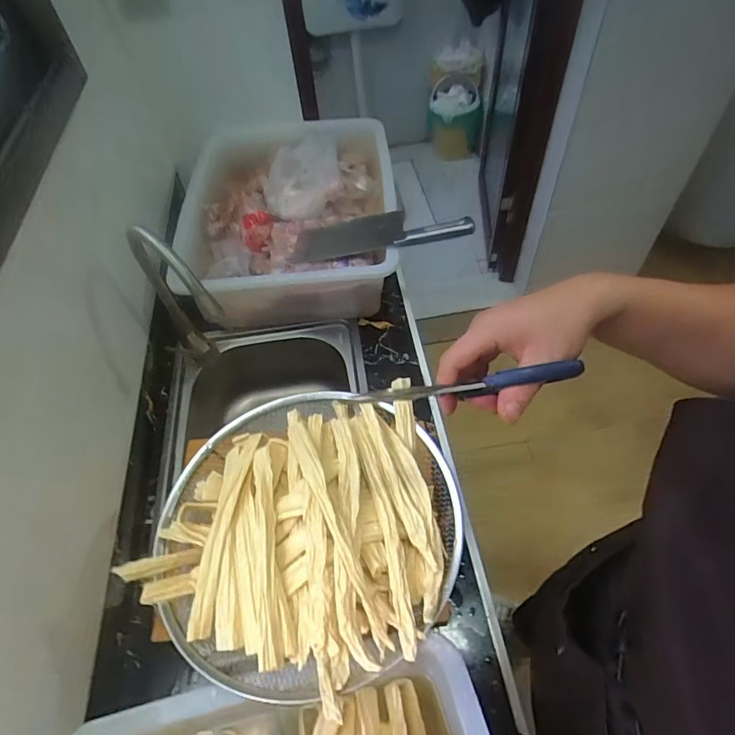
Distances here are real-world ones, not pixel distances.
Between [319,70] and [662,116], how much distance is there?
1.580m

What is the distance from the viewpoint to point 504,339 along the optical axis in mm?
357

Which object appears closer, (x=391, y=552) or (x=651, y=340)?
(x=651, y=340)

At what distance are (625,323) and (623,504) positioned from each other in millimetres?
1217

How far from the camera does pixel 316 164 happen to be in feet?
3.459

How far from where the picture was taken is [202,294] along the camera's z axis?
2.069 feet

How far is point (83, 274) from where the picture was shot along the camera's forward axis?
689mm

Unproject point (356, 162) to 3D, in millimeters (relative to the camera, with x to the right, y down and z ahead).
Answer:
(-21, -408, 948)

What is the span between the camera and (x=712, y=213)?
107.7cm

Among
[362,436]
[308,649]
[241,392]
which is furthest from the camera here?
[241,392]

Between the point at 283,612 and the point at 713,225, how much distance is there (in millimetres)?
1244

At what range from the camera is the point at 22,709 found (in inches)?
17.19

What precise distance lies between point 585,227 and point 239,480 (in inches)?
37.45

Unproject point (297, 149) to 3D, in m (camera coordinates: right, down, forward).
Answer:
(-0.147, -0.459, 1.003)

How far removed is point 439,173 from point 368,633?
1173mm

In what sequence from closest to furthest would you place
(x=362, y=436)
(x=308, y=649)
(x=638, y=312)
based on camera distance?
(x=638, y=312), (x=308, y=649), (x=362, y=436)

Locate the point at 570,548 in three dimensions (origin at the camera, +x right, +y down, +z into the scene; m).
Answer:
(0.594, 0.528, 1.395)

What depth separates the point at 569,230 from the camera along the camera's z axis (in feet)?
3.498

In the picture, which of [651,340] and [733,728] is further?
[651,340]

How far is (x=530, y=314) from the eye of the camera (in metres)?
0.361

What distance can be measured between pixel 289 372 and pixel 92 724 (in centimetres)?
70.8

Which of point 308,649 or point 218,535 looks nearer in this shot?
point 308,649

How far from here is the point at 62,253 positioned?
2.167ft
